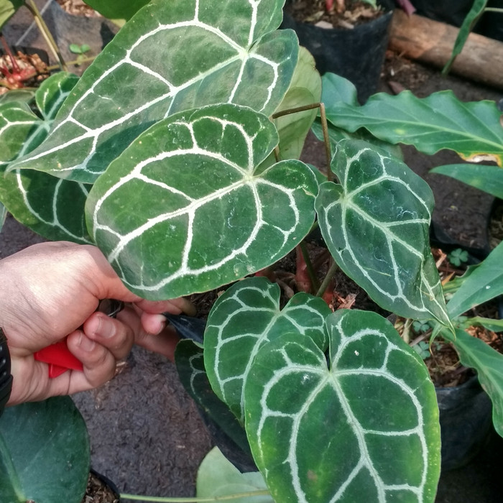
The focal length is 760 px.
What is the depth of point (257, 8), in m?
0.551
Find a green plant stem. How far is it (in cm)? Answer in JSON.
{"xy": [192, 500], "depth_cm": 68.3}
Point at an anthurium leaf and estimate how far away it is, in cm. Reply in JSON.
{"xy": [200, 203], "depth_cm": 50.6}
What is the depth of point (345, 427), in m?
0.496
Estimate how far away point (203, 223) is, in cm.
50.3
